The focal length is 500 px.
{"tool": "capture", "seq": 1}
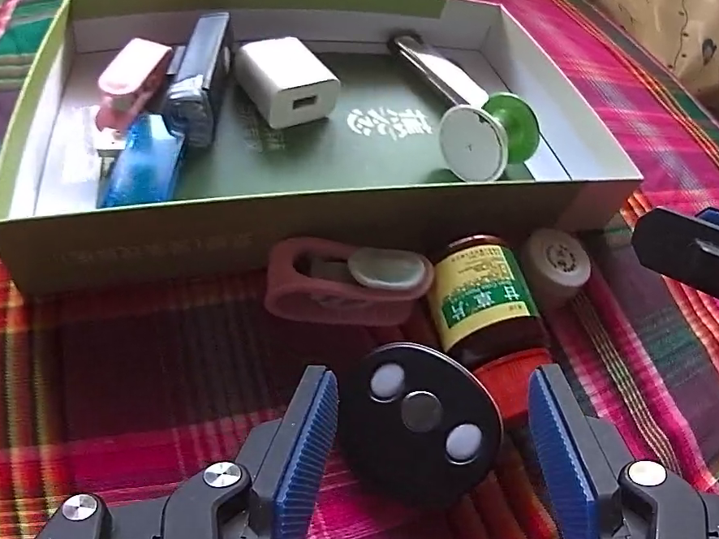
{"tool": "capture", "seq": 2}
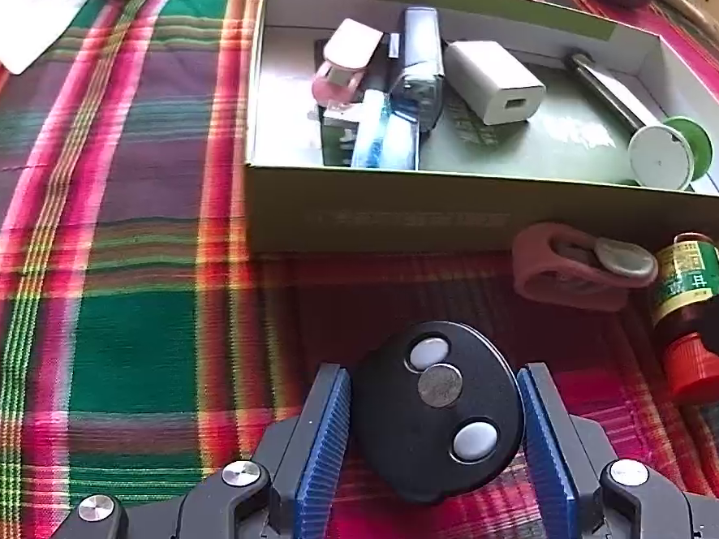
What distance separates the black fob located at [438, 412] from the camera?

11.3 centimeters.

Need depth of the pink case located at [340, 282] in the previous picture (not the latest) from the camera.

14.3 centimeters.

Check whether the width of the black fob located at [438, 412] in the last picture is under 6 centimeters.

Yes.

